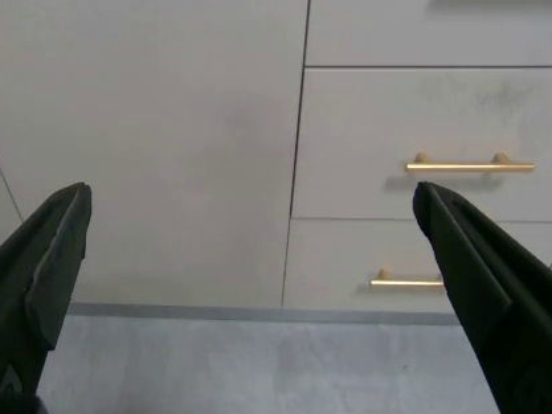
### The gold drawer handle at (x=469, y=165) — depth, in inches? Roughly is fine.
Around 22in.

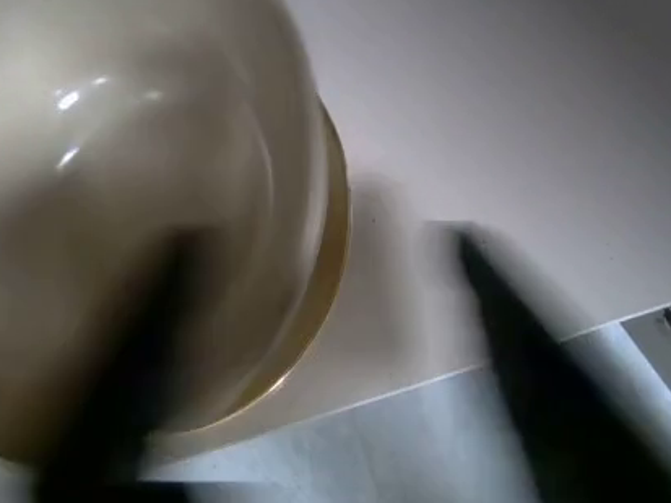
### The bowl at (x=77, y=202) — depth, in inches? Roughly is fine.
Around 6in.

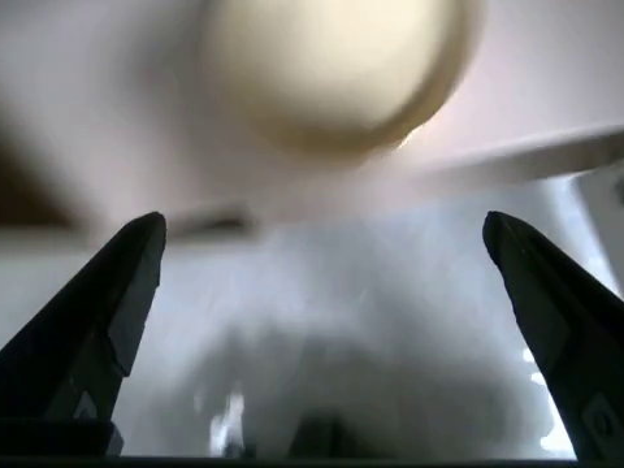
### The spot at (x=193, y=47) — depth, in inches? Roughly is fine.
Around 12in.

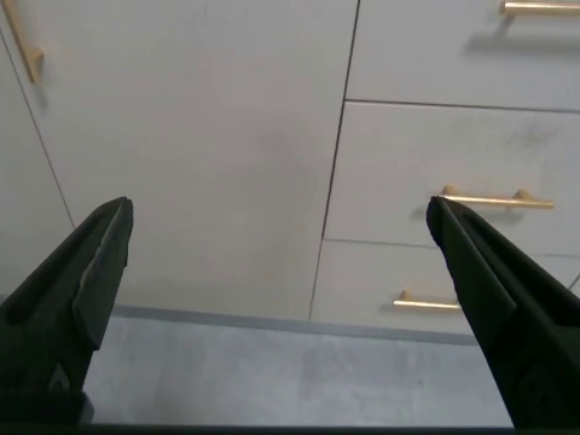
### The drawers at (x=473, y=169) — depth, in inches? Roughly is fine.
Around 21in.

